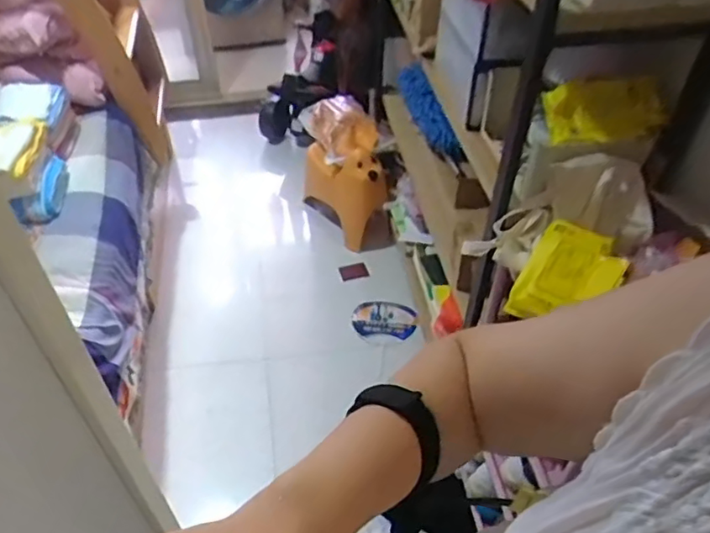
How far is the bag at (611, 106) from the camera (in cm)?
107.1
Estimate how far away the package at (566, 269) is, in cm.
97.9
